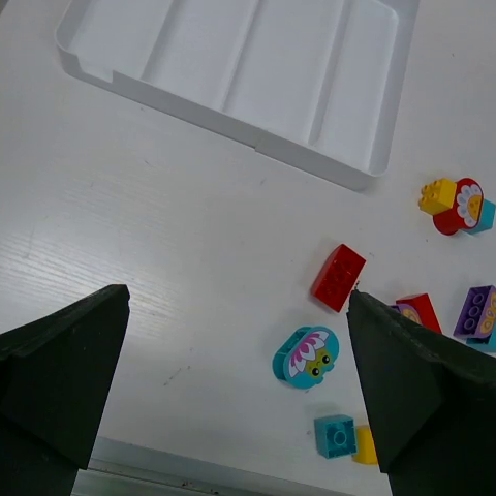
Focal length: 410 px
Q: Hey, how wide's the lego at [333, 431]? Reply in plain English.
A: Somewhere near 3.7cm.
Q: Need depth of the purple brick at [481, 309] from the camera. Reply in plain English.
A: Close to 44.5cm.
